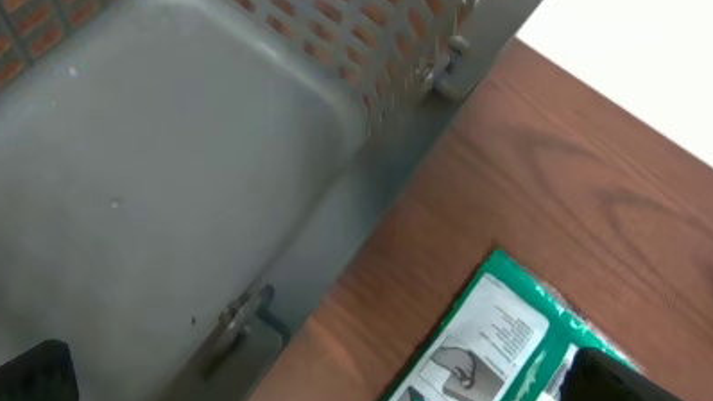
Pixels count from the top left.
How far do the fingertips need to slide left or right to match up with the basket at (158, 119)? Probably 13.1 centimetres left.
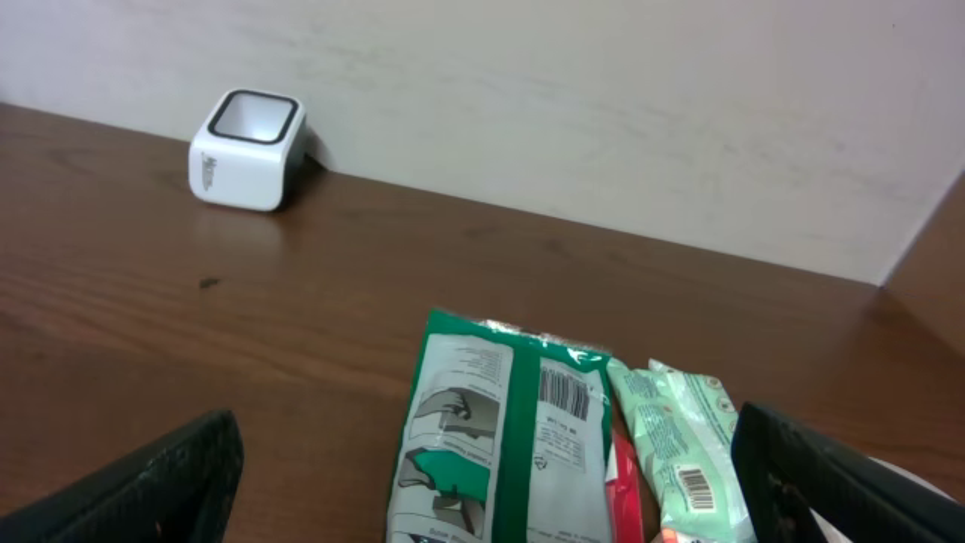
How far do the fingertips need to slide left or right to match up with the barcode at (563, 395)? Probably 5.5 centimetres right.
